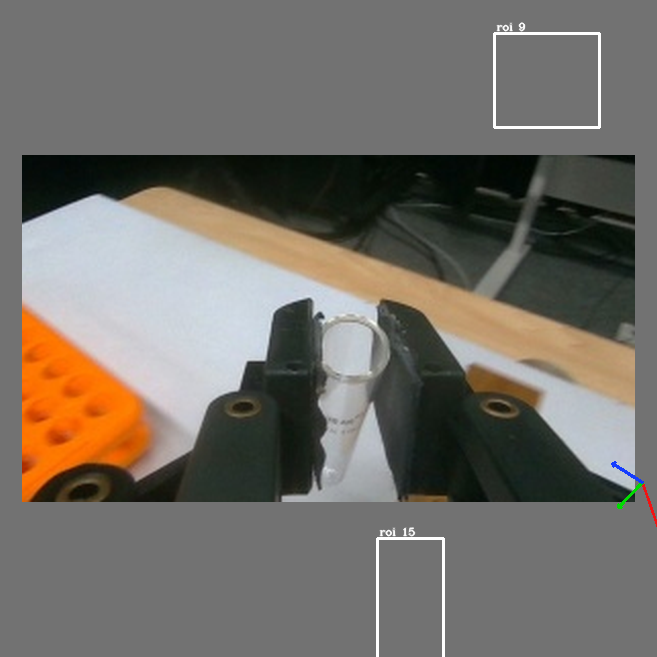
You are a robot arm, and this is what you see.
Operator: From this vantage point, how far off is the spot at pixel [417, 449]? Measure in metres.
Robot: About 0.08m
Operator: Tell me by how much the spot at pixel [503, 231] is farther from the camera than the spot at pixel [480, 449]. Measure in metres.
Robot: About 1.76m
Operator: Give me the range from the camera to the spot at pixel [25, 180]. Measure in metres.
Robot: About 1.01m
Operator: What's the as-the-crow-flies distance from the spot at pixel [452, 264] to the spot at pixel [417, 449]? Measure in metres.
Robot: About 1.63m
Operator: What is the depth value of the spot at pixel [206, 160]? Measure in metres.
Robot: About 1.53m
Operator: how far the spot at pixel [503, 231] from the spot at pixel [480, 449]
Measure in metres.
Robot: About 1.93m
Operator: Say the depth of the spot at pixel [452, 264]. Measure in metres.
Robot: About 1.63m
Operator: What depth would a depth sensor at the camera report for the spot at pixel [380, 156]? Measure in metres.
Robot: About 1.72m
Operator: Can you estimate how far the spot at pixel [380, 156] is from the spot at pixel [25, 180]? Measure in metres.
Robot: About 1.21m
